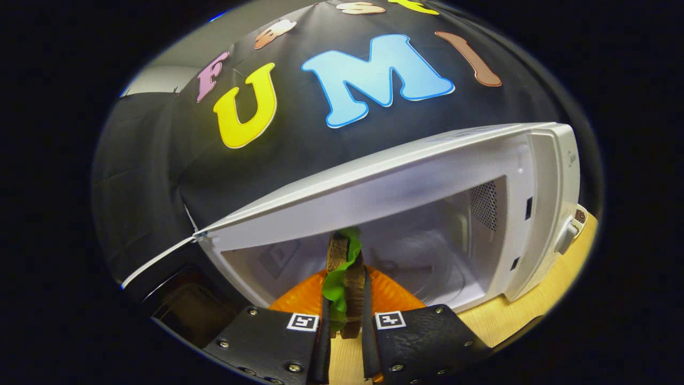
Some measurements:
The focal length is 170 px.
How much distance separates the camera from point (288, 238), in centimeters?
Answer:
Approx. 10.8 cm
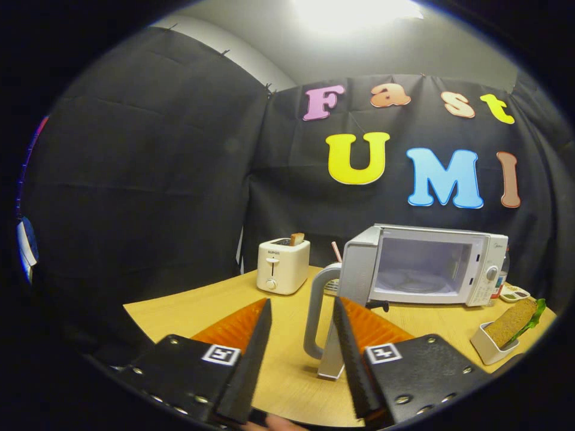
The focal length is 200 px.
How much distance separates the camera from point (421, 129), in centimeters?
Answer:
Approx. 67.6 cm
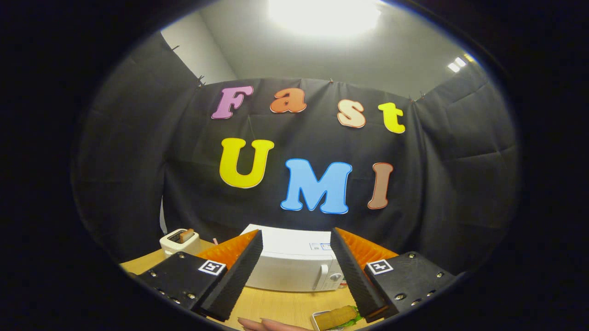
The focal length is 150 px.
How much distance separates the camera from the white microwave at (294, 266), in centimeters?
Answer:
Approx. 38.9 cm
